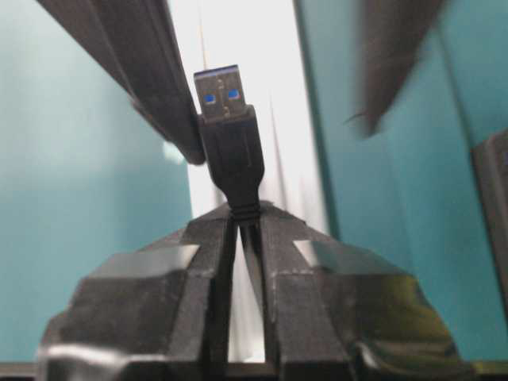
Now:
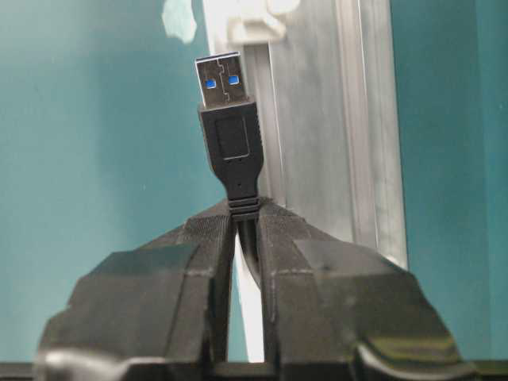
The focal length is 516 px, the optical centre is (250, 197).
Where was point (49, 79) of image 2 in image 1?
[81, 188]
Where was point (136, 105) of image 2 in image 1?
[139, 205]
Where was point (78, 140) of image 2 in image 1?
[95, 229]
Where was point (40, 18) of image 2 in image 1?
[81, 149]
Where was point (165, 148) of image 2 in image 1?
[157, 235]
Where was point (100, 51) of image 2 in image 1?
[118, 170]
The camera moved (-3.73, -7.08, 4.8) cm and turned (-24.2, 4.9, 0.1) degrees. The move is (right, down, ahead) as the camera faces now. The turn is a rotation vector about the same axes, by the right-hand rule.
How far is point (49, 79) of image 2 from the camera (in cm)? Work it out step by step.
In image 1: (81, 188)
Lens distortion: small
With the camera's turn undone = (81, 188) rotated by (24.2, -4.9, -0.1) degrees = (8, -50)
Disparity in y = -50 - 79 = -129 px
Pixels from centre = -50 - 197 = -247 px
Depth = (focal length · move down - pixels from centre · move ahead) / disparity = (516 · (-7.08) - (-247) · 4.8) / (-129) = (-3653.28 - (-1185.6)) / (-129) = -2467.68 / (-129) = 19.1 cm
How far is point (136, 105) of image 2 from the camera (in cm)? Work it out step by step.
In image 1: (139, 205)
Lens distortion: small
With the camera's turn undone = (139, 205) rotated by (24.2, -4.9, -0.1) degrees = (79, -28)
Disparity in y = -28 - 105 = -133 px
Pixels from centre = -28 - 197 = -225 px
Depth = (focal length · move down - pixels from centre · move ahead) / disparity = (516 · (-7.08) - (-225) · 4.8) / (-133) = (-3653.28 - (-1080)) / (-133) = -2573.28 / (-133) = 19.3 cm
